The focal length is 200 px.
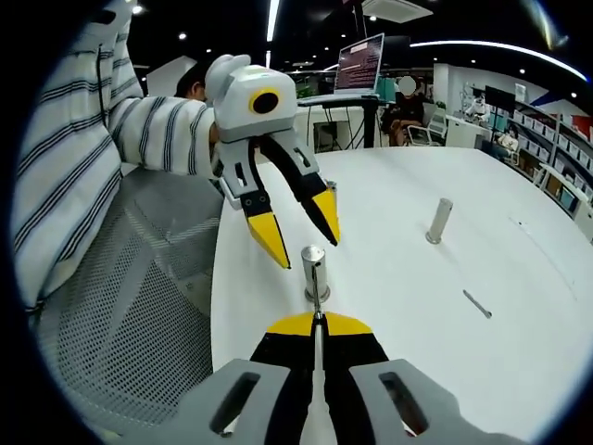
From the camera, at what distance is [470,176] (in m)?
0.417

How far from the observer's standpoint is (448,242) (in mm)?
237

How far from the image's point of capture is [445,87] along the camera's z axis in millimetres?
3431

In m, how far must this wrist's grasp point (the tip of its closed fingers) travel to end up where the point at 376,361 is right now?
0.070

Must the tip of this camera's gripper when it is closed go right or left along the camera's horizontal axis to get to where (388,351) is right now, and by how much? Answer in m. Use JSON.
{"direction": "right", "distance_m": 0.067}

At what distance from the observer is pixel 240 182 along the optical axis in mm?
159

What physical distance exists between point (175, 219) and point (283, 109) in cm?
26.1

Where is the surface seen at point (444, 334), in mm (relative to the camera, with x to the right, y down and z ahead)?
(134, 106, 140)

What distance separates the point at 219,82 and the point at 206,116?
0.106 m

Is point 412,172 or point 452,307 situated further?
point 412,172

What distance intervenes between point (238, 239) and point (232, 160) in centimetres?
14.7

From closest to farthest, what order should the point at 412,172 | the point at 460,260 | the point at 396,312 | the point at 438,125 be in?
the point at 396,312, the point at 460,260, the point at 412,172, the point at 438,125

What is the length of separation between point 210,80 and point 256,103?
5.1 centimetres

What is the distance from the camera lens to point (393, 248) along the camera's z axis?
24.1cm

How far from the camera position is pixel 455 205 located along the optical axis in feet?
1.014

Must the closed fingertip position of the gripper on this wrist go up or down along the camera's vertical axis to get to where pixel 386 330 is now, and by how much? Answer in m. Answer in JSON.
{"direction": "down", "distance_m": 0.036}

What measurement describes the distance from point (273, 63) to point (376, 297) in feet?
19.827

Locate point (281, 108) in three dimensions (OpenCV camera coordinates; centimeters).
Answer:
(-2.5, -10.4, 14.9)

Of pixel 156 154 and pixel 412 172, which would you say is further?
pixel 412 172

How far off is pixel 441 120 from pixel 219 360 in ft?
12.044

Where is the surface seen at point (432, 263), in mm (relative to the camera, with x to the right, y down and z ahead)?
(156, 47, 212)

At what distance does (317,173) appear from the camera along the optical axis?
18.1 centimetres

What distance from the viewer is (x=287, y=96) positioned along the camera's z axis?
0.141 metres

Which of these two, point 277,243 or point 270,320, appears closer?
point 277,243

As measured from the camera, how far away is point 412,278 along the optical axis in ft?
0.658

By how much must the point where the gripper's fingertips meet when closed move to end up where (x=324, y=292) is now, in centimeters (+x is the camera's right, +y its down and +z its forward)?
(1.1, 0.4, 6.4)

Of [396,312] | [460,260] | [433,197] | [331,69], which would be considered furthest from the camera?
[331,69]
